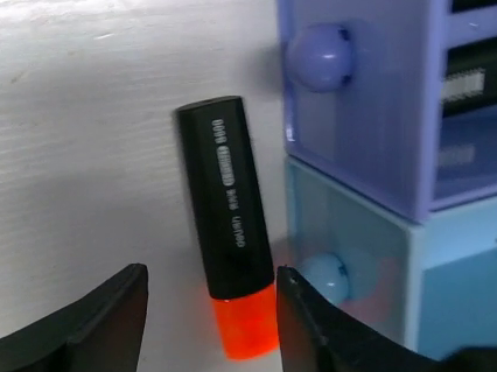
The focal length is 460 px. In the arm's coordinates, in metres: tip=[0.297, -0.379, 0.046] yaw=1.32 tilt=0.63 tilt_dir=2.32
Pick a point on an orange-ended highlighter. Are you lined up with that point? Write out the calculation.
Orange-ended highlighter: at (214, 128)
Going straight down, the gripper lands at: (183, 239)
Gap right in the picture ≈ 0.008 m
Gap up in the picture ≈ 0.043 m
Picture right, in the arm's axes = (cos(yaw), sin(yaw)) = (cos(1.32), sin(1.32)) = (0.248, 0.969)
Picture up, in the arm's axes = (-sin(yaw), cos(yaw)) = (-0.969, 0.248)
Move = gap right × picture right + gap up × picture up = 0.008 × (0.248, 0.969) + 0.043 × (-0.969, 0.248) = (-0.040, 0.018) m
Goal = tip + move = (0.297, -0.379) + (-0.040, 0.018) = (0.257, -0.361) m
Distance to move = √((-0.040)² + 0.018²) = 0.044 m
Lined up (within 0.02 m)? 0.044 ≥ 0.02, so no
